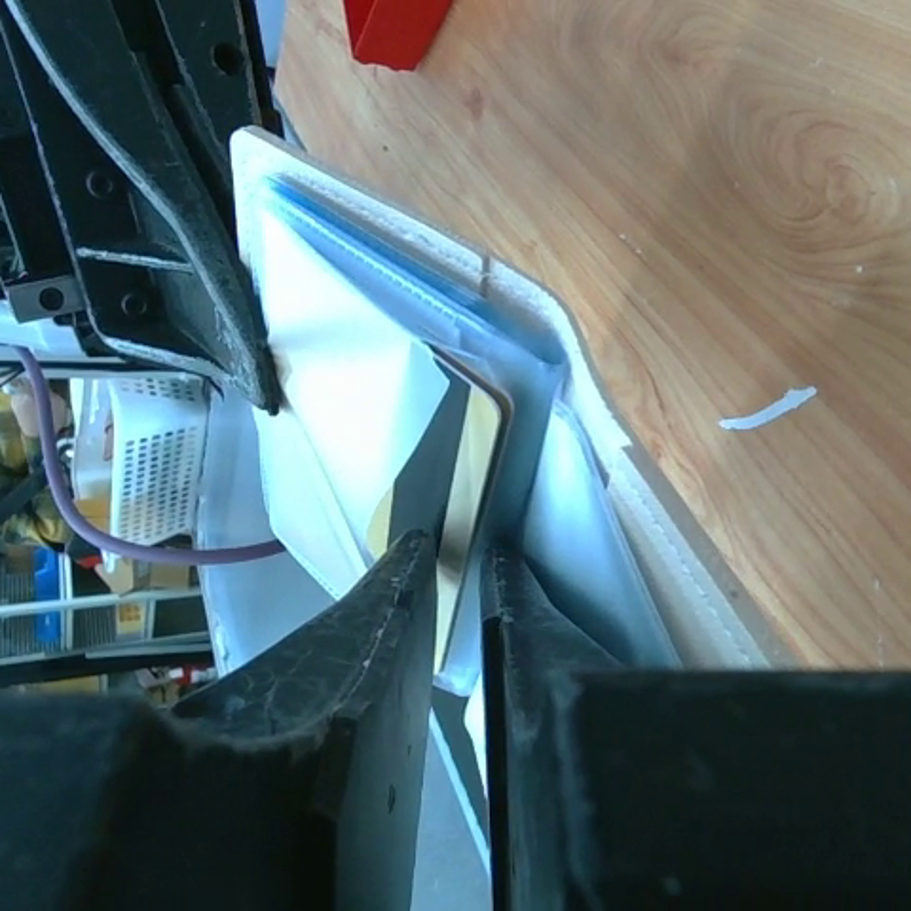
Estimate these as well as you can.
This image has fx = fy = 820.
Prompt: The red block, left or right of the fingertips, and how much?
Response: 37 mm to the left

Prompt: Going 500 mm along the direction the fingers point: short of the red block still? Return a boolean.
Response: false

